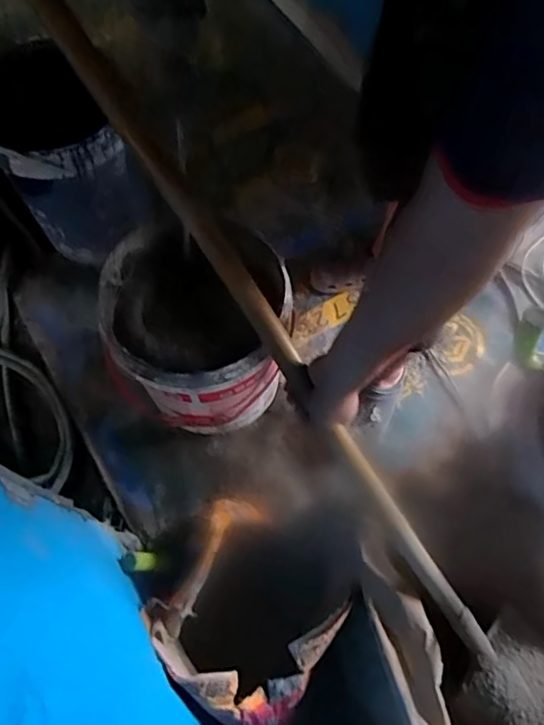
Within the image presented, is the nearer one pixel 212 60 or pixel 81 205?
pixel 81 205

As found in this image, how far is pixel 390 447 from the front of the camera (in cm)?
112.2

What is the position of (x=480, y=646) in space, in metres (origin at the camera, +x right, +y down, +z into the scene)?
(0.313, 0.428, 0.778)

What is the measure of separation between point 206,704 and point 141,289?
0.663 metres

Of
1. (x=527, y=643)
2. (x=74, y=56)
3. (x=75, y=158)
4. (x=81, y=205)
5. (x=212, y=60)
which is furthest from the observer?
(x=212, y=60)

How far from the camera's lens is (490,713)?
2.364ft

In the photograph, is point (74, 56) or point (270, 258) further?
point (270, 258)

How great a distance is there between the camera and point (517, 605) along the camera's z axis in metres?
0.848

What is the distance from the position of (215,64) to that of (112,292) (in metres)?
0.759

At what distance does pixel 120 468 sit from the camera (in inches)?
43.28

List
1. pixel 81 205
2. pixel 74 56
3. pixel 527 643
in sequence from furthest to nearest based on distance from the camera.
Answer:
1. pixel 81 205
2. pixel 527 643
3. pixel 74 56

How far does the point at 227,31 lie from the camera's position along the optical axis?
1.393 m

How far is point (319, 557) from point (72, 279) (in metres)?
0.874

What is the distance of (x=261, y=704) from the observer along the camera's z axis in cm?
72.8

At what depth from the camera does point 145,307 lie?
973 millimetres

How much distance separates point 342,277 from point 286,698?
0.890 m

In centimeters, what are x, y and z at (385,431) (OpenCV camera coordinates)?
(24.1, 14.8, 113.5)

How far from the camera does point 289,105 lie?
4.863 feet

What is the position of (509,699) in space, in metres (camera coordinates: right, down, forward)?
(0.340, 0.483, 0.733)

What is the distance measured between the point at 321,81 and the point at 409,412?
3.021 ft

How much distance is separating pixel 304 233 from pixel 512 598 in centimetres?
98.4

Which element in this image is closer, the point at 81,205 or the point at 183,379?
the point at 183,379

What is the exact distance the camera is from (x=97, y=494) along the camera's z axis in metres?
1.122
